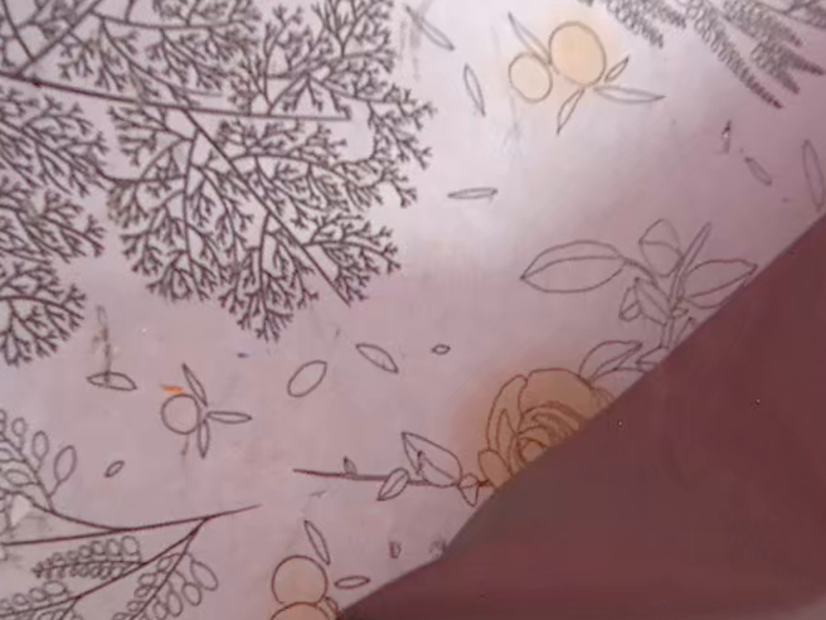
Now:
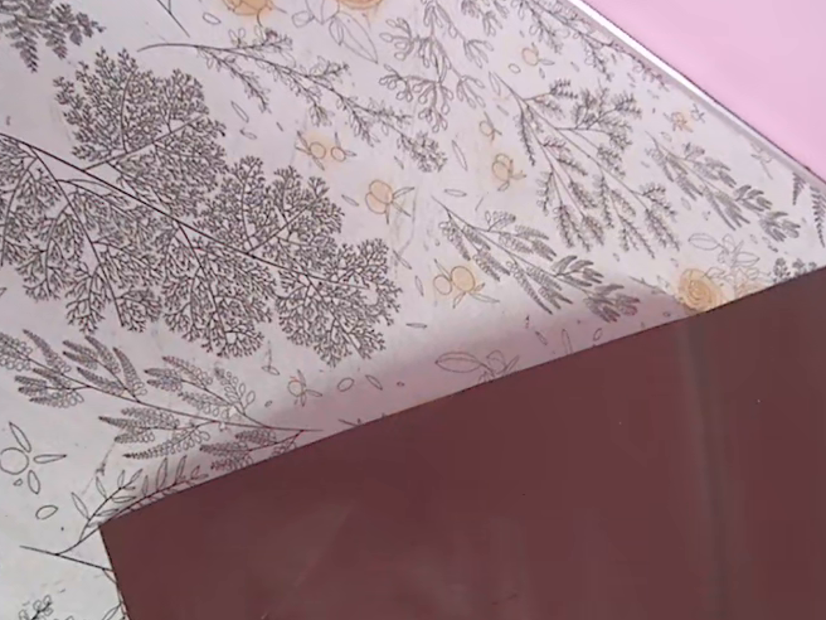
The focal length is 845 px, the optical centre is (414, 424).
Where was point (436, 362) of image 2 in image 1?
[524, 276]
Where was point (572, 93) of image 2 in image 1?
out of view
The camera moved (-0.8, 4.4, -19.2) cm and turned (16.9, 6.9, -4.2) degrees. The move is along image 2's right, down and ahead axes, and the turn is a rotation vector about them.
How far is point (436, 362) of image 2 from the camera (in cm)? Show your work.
In image 1: (524, 276)
Lens distortion: small, but non-square pixels can throw off triangulation
Depth by eye ≈ 34.2 cm
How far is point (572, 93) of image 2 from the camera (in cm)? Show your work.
In image 1: out of view, so can't triangulate
Depth by eye ≈ 42.1 cm
